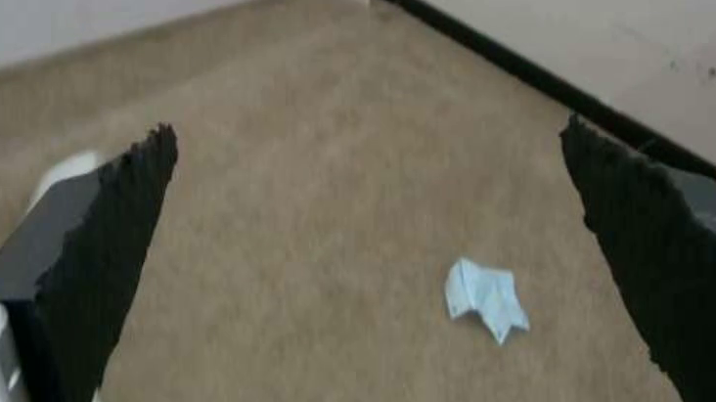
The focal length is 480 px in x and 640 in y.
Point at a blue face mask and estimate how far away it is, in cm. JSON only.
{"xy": [486, 296], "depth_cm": 64.9}
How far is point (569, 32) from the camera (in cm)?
120.8
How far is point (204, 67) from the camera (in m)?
0.928
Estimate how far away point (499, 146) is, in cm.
100.7
